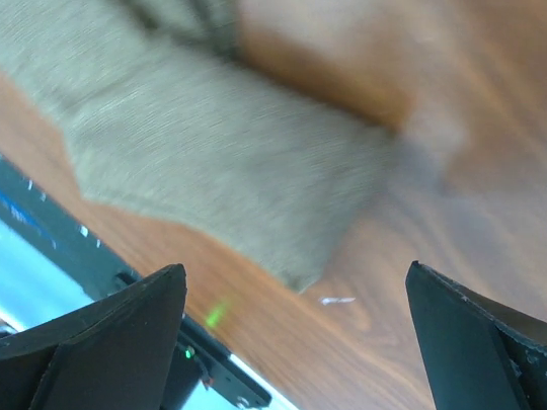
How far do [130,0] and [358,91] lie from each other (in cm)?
10.0

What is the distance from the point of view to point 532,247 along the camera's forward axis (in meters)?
0.16

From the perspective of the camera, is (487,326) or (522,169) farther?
(522,169)

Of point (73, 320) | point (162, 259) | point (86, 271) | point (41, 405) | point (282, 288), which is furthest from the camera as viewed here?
point (86, 271)

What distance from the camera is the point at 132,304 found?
0.11 meters

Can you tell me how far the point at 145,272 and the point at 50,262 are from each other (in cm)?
15.3

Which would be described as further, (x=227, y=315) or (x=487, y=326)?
(x=227, y=315)

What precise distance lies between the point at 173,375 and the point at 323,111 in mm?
301

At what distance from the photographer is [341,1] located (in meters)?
0.14

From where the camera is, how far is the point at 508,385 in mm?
75

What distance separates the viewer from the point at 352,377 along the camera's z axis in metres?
0.30

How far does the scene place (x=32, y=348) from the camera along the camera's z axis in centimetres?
7.2

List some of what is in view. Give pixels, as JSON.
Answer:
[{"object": "napkin", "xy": [221, 165]}]

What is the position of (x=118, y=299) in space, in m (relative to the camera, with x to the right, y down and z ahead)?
(-0.041, 0.025, 0.107)

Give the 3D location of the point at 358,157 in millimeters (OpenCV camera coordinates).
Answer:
(34, -19, 160)

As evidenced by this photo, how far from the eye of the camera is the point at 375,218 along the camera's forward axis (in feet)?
0.62

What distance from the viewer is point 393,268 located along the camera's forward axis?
0.20 meters

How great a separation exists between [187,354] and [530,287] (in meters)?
0.30
